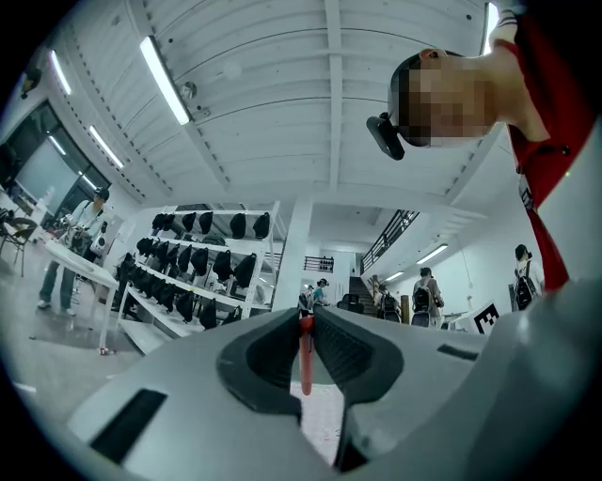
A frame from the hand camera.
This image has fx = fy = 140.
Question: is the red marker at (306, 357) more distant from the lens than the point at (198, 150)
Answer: No.

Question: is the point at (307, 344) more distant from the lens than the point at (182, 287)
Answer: No.

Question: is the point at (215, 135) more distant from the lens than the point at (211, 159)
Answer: No.

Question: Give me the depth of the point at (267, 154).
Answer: Roughly 1.83 metres.

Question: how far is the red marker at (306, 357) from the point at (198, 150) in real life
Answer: Roughly 2.51 metres.

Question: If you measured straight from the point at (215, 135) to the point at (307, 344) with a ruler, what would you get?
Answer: Roughly 2.46 metres.

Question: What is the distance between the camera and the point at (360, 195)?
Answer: Roughly 2.06 metres.

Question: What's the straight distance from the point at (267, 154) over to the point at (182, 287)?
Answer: Roughly 1.93 metres.

